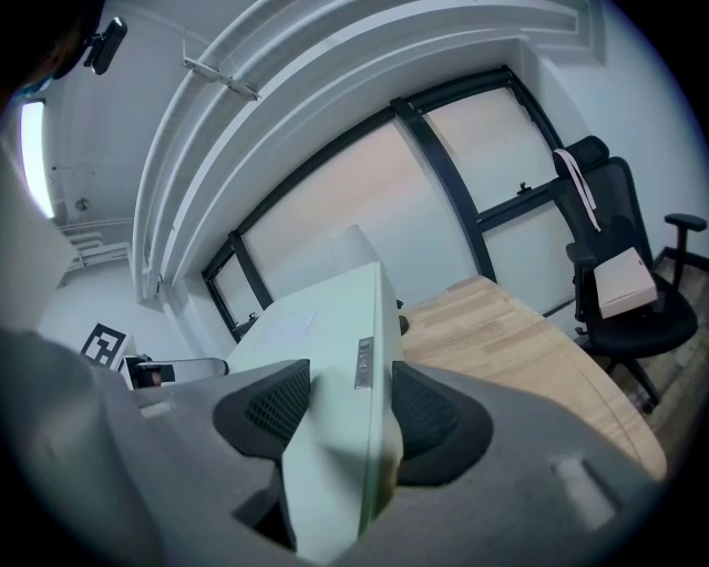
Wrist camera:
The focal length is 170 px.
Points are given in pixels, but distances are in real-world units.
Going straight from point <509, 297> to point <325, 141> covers 120.5 cm.
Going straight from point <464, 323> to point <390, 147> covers 102.4 cm.
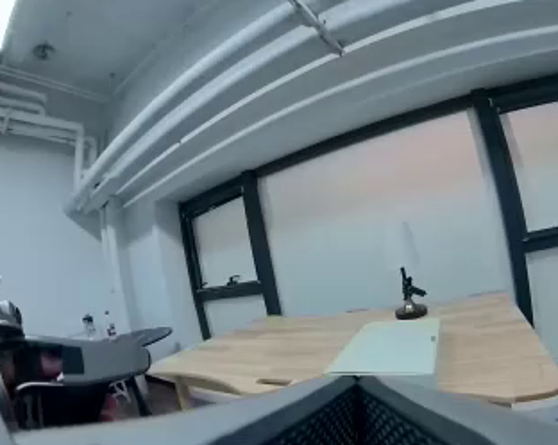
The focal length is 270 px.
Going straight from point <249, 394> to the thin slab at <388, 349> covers 38.2 cm.
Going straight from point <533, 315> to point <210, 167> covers 226.1 cm.
